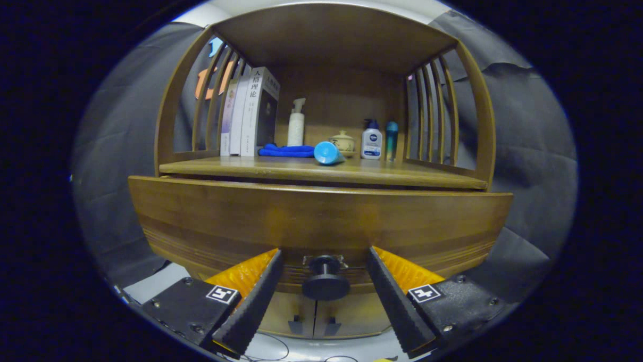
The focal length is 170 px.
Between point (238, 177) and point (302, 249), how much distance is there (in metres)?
0.11

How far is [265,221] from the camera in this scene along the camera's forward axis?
0.454ft

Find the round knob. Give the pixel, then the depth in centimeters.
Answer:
(325, 281), 10.4 centimeters

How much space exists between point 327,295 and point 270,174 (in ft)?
0.45

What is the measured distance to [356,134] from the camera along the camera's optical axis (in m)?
0.50

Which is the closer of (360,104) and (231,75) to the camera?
(231,75)

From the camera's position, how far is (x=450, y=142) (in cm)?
29.1

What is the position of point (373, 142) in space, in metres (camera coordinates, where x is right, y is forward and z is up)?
(0.147, 0.466, 0.126)

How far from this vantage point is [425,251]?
14.6cm

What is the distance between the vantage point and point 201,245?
0.15 meters

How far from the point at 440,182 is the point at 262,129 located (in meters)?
0.40

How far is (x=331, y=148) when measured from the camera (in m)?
0.21

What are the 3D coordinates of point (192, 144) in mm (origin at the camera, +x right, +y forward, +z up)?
(-256, 260, 85)

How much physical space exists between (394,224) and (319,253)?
0.243 feet

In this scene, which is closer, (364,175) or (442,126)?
(364,175)

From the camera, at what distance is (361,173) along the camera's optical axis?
0.553ft

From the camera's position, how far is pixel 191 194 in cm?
13.4
